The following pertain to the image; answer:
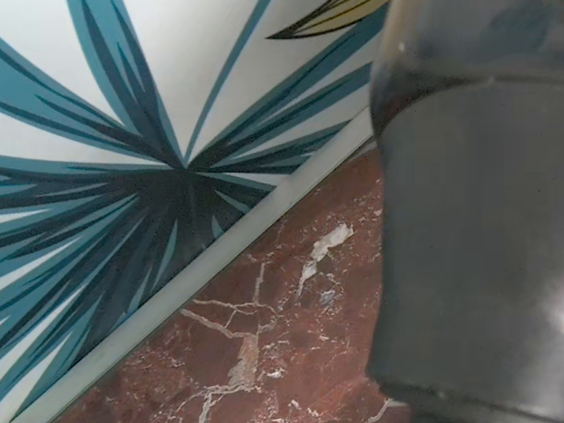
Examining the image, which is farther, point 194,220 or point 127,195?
point 194,220

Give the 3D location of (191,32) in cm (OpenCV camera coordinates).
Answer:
(-4.2, -8.6, 28.3)

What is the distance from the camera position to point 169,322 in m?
0.360

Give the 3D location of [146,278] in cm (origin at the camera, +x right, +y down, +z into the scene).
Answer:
(-9.5, 4.9, 38.0)

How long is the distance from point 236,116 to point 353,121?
96mm

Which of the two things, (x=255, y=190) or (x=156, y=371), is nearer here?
(x=156, y=371)

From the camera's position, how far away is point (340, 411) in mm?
282

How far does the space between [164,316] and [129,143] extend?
12.3 centimetres

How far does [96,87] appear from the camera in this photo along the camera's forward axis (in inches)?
11.01

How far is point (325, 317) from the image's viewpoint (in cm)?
31.0

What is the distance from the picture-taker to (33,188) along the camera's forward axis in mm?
298

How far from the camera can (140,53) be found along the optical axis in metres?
0.279

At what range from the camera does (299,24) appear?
0.309 meters

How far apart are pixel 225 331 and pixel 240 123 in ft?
0.434

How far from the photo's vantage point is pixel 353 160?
34.9 cm

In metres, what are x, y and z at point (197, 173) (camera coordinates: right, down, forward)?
(-0.051, -0.022, 0.344)

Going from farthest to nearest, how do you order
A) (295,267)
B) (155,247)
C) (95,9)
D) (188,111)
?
(155,247) → (295,267) → (188,111) → (95,9)

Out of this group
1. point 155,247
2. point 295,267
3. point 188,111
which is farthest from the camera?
point 155,247

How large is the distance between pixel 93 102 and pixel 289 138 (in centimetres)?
12.7

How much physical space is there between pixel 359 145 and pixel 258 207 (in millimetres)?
91

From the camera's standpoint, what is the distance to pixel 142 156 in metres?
0.318

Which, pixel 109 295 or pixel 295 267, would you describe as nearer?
pixel 295 267

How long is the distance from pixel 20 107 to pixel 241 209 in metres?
0.151
